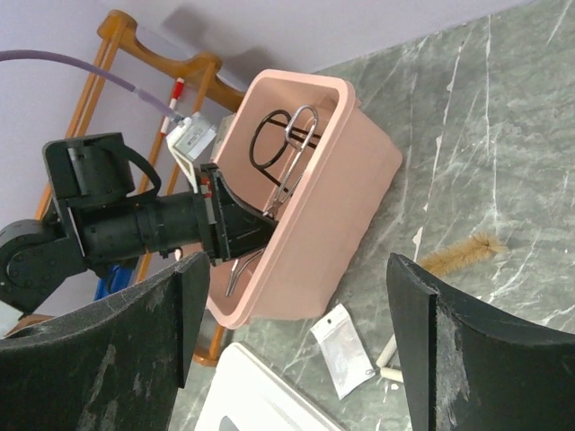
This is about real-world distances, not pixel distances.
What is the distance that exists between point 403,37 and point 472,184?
26.3 cm

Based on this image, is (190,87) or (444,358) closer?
(444,358)

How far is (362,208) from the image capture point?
18.26 inches

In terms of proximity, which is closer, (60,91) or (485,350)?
(485,350)

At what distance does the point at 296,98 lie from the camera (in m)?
0.52

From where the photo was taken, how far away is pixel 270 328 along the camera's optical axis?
582mm

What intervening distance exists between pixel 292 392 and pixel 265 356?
0.279ft

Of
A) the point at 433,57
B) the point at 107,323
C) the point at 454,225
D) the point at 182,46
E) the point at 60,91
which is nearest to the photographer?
the point at 107,323

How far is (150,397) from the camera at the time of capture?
101mm

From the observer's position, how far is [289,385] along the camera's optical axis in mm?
516

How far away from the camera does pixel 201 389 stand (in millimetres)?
667

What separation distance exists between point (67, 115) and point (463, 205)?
64.0cm

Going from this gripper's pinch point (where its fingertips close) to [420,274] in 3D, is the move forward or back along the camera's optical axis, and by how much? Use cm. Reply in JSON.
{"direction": "back", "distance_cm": 3.5}

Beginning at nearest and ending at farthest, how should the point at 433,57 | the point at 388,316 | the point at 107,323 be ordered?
the point at 107,323
the point at 388,316
the point at 433,57

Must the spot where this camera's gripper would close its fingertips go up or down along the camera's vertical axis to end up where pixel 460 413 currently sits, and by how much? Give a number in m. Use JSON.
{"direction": "down", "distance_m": 0.021}

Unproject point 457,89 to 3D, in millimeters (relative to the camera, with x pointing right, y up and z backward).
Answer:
(206, 153, -456)

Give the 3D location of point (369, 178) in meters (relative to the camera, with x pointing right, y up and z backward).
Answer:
(0.096, 0.044, -0.450)

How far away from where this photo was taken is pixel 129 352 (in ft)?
0.29

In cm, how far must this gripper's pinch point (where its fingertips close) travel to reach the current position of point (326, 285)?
34.1

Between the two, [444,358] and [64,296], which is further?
[64,296]

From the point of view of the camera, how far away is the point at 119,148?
36.5 centimetres

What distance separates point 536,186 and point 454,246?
0.10 m

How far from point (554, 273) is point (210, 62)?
57.8cm

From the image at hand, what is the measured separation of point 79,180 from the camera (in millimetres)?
351

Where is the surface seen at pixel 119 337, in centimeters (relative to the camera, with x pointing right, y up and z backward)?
(-3.5, -2.6, -8.5)

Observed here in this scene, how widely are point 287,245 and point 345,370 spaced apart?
0.17 m

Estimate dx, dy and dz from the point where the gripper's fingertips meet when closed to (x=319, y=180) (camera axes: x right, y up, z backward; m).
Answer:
(0.029, 0.053, -0.248)
